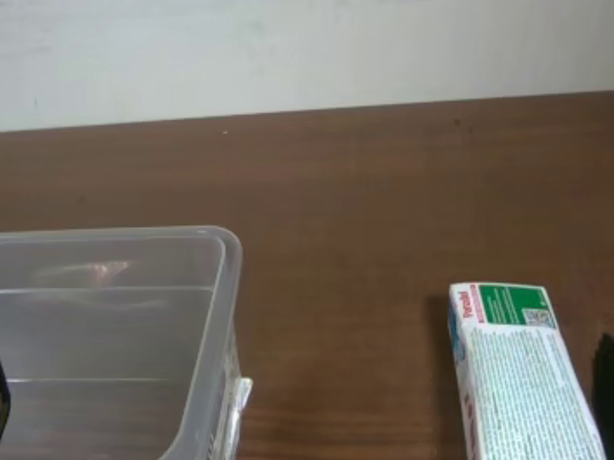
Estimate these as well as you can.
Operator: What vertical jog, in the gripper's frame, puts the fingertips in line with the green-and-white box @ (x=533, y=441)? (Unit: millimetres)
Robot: 127 mm down
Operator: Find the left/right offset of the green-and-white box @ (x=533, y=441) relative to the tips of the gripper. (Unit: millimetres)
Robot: 106 mm right
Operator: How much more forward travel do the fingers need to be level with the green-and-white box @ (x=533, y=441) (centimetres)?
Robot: 9 cm
